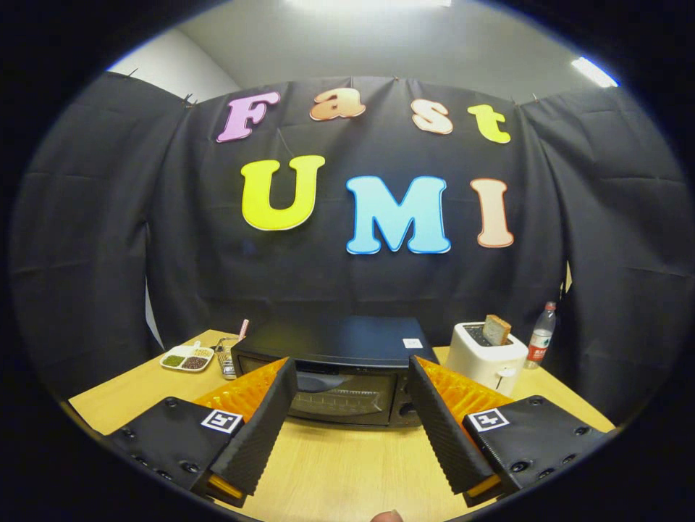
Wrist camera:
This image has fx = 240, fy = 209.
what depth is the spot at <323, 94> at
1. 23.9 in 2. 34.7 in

2

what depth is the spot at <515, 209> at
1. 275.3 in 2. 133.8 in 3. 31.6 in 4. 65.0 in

3

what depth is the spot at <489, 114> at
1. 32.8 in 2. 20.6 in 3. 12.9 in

1

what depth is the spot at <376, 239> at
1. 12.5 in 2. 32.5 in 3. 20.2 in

2

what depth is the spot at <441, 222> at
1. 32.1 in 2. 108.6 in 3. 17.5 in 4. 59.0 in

1

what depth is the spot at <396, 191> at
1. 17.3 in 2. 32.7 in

2

